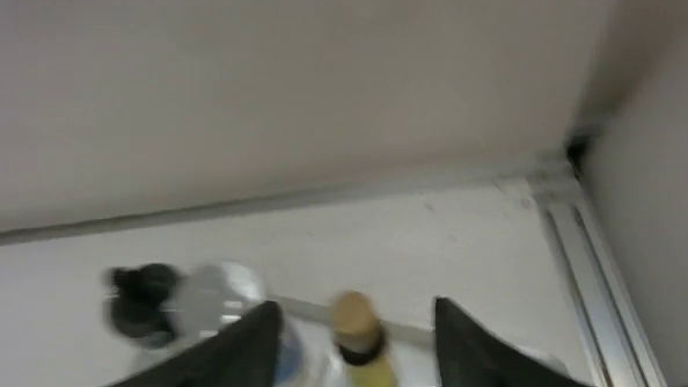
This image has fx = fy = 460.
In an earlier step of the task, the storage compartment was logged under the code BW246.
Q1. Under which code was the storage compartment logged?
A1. Code BW246.

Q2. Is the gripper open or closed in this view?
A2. The gripper is open, with a gap between its two dark fingers.

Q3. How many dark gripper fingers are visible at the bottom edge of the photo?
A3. Two dark gripper fingers are visible.

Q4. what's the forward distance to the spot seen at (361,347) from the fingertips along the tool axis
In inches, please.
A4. roughly 2.1 inches

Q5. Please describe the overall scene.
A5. The view shows a pale surface bordered by light walls, with a metallic-looking track along the right side. Several blurry objects stand near the bottom, including a black-topped item, a clear or whitish rounded item, and a yellowish item with a tan top and a dark band. Two dark gripper fingers extend into the lower part of the image.

